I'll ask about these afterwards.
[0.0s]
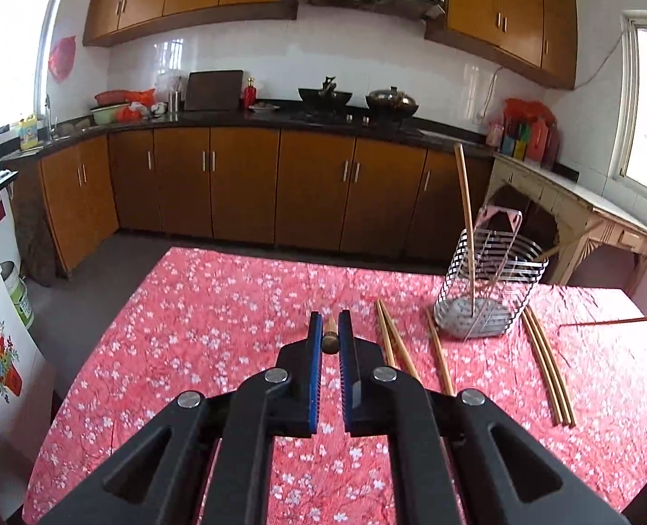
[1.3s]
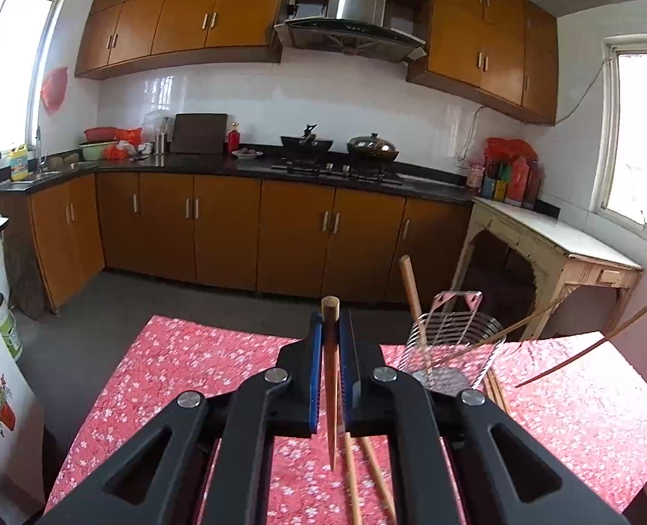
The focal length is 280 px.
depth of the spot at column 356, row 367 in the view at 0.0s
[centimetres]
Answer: 8
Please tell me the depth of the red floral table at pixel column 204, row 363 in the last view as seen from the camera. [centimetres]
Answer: 40
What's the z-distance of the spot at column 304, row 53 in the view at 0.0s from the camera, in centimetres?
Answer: 149
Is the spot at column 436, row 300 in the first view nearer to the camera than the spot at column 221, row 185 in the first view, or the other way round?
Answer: spot at column 436, row 300 in the first view
